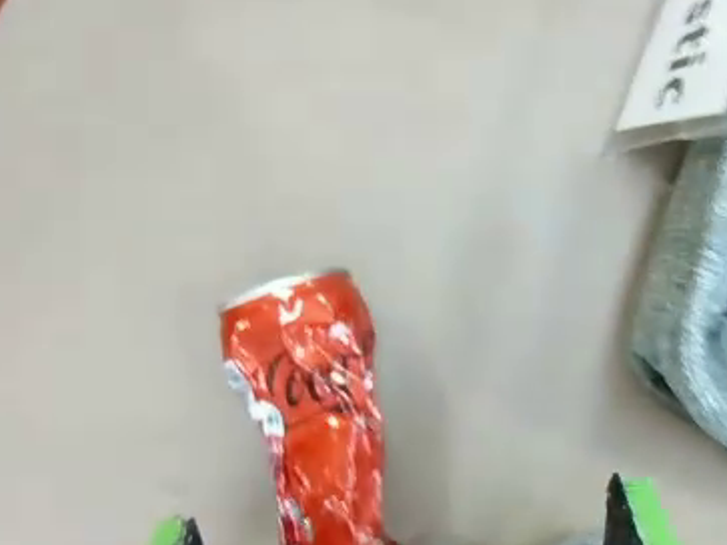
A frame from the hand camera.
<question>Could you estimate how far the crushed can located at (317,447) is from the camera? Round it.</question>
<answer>25 cm</answer>
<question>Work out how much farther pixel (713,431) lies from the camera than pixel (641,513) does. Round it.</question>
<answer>7 cm</answer>
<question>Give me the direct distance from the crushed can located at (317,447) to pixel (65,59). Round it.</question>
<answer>22 cm</answer>
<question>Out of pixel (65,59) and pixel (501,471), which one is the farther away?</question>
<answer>pixel (65,59)</answer>
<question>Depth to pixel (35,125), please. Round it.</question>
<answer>32 cm</answer>
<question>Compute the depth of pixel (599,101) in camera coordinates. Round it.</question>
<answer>29 cm</answer>
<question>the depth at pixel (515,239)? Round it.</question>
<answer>28 cm</answer>
